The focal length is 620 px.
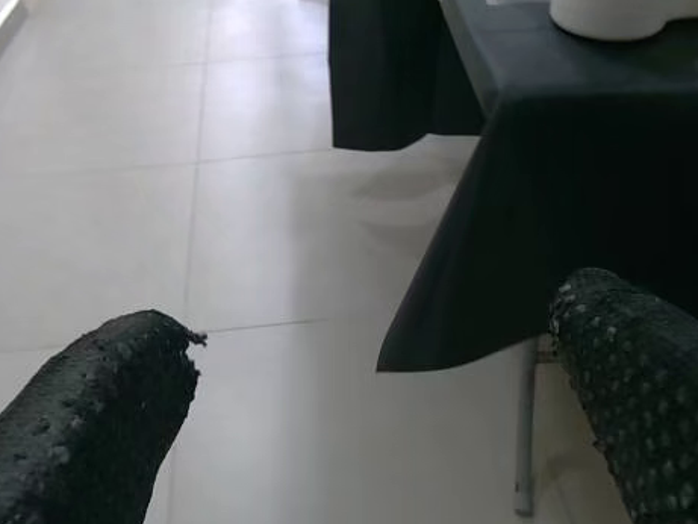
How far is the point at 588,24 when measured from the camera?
289 mm

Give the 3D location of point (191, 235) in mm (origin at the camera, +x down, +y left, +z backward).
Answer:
(-53, 327, -1278)

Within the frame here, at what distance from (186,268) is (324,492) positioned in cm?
54.8

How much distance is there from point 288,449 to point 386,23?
644 mm

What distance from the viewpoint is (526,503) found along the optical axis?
2.686 feet

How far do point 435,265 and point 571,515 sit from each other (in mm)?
681

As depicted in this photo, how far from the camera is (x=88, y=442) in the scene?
0.066 meters

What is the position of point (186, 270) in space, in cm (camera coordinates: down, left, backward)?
(1.8, 31.6, -120.0)

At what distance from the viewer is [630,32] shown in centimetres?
28.4

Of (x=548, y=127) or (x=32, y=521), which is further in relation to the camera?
(x=548, y=127)

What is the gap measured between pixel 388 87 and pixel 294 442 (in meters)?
0.567

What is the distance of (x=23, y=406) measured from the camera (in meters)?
0.068

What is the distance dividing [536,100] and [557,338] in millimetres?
177

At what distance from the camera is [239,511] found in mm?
832

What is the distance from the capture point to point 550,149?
258 mm

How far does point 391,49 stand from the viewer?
0.941 meters

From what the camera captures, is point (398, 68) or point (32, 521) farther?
point (398, 68)

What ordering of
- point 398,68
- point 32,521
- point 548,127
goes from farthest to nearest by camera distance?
1. point 398,68
2. point 548,127
3. point 32,521

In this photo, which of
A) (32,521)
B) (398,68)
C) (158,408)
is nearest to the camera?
(32,521)

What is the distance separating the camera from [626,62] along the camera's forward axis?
0.874 ft

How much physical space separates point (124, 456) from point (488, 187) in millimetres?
221

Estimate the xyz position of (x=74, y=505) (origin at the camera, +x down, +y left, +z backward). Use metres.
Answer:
(0.025, 0.028, -0.062)

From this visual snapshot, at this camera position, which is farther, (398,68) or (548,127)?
(398,68)
